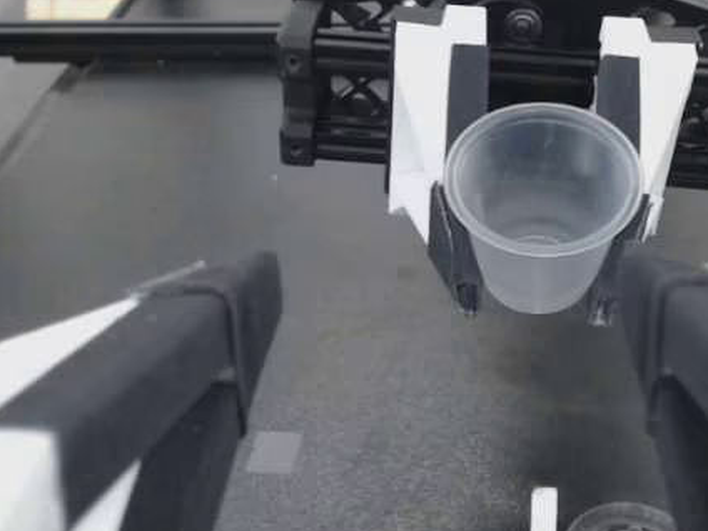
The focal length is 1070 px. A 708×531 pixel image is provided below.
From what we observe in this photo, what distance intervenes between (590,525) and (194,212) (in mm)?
283

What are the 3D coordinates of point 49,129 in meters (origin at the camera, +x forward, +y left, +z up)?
(0.660, 0.185, 0.083)

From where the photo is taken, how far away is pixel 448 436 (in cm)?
42.5

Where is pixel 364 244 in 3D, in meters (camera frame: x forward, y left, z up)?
(0.536, -0.006, 0.011)

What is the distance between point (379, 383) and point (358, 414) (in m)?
0.021

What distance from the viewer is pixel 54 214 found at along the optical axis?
58.1 centimetres

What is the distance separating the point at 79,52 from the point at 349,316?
1.127 ft

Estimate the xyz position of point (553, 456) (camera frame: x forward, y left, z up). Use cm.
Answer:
(41.1, -7.8, -7.5)

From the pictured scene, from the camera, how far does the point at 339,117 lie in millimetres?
328

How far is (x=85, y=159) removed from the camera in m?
0.627

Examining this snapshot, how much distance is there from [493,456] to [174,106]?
35.0 cm

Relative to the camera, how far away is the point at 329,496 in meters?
0.404

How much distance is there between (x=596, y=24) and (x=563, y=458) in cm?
18.0

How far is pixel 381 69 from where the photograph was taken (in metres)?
0.309

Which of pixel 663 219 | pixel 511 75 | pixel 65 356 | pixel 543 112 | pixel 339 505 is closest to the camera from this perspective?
pixel 65 356

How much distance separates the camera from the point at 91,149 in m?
0.635

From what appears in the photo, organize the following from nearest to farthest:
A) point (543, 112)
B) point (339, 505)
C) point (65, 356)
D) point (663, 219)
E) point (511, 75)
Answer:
point (65, 356) < point (543, 112) < point (511, 75) < point (339, 505) < point (663, 219)

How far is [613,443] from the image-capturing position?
16.31 inches

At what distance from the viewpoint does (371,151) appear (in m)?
0.322

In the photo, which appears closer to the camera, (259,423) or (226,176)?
(259,423)

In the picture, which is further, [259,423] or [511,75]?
[259,423]

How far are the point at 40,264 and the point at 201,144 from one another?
13.0 cm

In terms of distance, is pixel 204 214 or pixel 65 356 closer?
pixel 65 356
